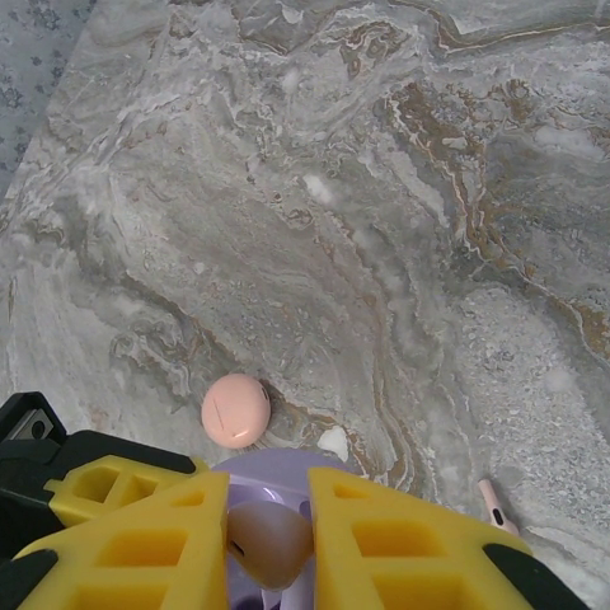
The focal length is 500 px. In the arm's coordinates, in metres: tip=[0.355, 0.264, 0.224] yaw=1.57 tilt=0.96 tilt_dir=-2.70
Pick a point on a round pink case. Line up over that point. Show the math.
Round pink case: pixel (234, 409)
Where the gripper would land: (275, 493)
Offset right in the picture: about -0.136 m
Offset up in the picture: about 0.058 m
Picture right, in the arm's axes = (cos(yaw), sin(yaw)) = (cos(1.57), sin(1.57)) = (0.001, 1.000)
Picture up, in the arm's axes = (-sin(yaw), cos(yaw)) = (-1.000, 0.001)
Move = offset right * picture right + offset up * picture up = -0.136 * (0.001, 1.000) + 0.058 * (-1.000, 0.001) = (-0.058, -0.136) m
Target = tip + move = (0.355, 0.264) + (-0.058, -0.136) = (0.297, 0.128) m
Distance to move = sqrt((-0.058)^2 + (-0.136)^2) = 0.148 m
Lined up before moving (within 0.02 m)? 0.148 >= 0.02, so no
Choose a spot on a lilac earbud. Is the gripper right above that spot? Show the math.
Lilac earbud: pixel (268, 540)
Where the gripper would land: (275, 493)
Offset right in the picture: about -0.001 m
Offset up in the picture: about -0.009 m
Picture right, in the arm's axes = (cos(yaw), sin(yaw)) = (cos(1.57), sin(1.57)) = (0.001, 1.000)
Picture up, in the arm's axes = (-sin(yaw), cos(yaw)) = (-1.000, 0.001)
Move = offset right * picture right + offset up * picture up = -0.001 * (0.001, 1.000) + (-0.009) * (-1.000, 0.001) = (0.009, -0.001) m
Target = tip + move = (0.355, 0.264) + (0.009, -0.001) = (0.364, 0.263) m
Distance to move = sqrt(0.009^2 + (-0.001)^2) = 0.009 m
Lined up (within 0.02 m)? 0.009 < 0.02, so yes
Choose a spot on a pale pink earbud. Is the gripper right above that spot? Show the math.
Pale pink earbud: pixel (491, 505)
Where the gripper would land: (275, 493)
Offset right in the picture: about 0.009 m
Offset up in the picture: about -0.003 m
Picture right, in the arm's axes = (cos(yaw), sin(yaw)) = (cos(1.57), sin(1.57)) = (0.001, 1.000)
Picture up, in the arm's axes = (-sin(yaw), cos(yaw)) = (-1.000, 0.001)
Move = offset right * picture right + offset up * picture up = 0.009 * (0.001, 1.000) + (-0.003) * (-1.000, 0.001) = (0.003, 0.009) m
Target = tip + move = (0.355, 0.264) + (0.003, 0.009) = (0.358, 0.273) m
Distance to move = sqrt(0.003^2 + 0.009^2) = 0.009 m
Lined up (within 0.02 m)? 0.009 < 0.02, so yes
